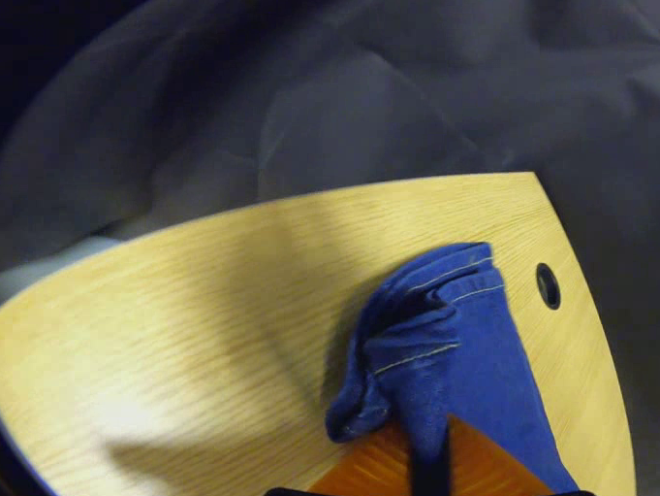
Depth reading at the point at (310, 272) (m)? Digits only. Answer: 0.139
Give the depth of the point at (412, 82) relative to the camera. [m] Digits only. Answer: 0.348
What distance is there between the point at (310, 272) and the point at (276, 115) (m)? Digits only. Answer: 0.355
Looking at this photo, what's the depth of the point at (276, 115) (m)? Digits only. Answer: 0.403
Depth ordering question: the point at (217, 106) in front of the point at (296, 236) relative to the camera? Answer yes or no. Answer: No
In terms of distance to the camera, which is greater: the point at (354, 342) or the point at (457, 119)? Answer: point at (457, 119)
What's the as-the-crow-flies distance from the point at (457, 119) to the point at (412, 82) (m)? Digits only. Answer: 0.084
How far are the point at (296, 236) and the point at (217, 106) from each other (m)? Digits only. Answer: 0.377
